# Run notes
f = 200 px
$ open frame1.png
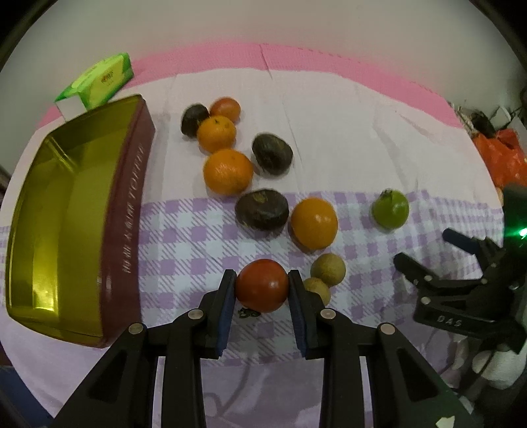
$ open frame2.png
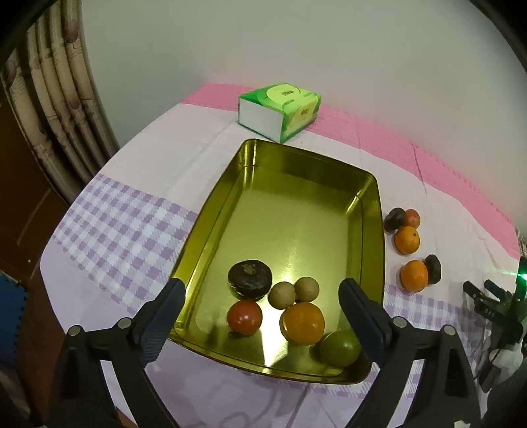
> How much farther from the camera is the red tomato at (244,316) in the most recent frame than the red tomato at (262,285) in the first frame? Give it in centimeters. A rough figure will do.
5 cm
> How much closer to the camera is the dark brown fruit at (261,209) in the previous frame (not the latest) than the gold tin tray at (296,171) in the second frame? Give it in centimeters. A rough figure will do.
13 cm
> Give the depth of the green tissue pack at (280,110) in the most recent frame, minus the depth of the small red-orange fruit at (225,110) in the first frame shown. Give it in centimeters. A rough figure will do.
9 cm
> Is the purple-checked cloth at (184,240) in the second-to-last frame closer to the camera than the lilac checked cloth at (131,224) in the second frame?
yes
